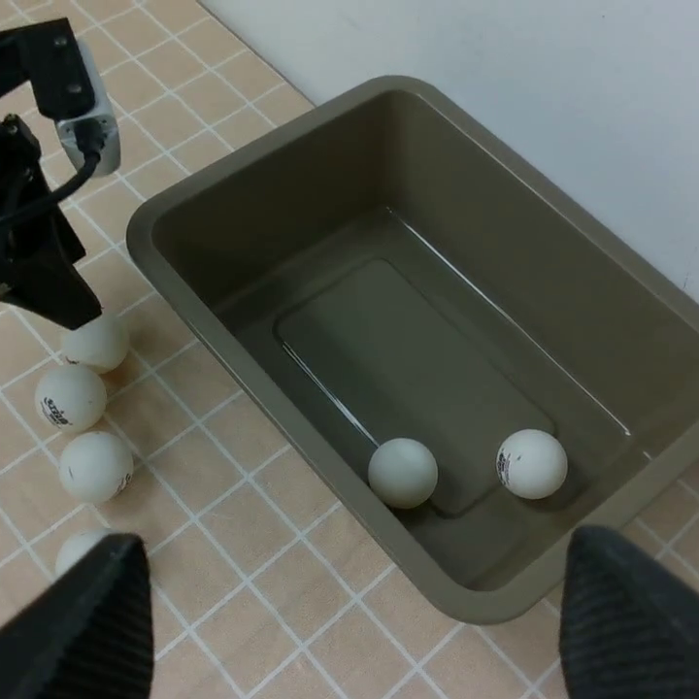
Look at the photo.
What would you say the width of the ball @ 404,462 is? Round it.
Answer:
4 cm
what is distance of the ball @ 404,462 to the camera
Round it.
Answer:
49 cm
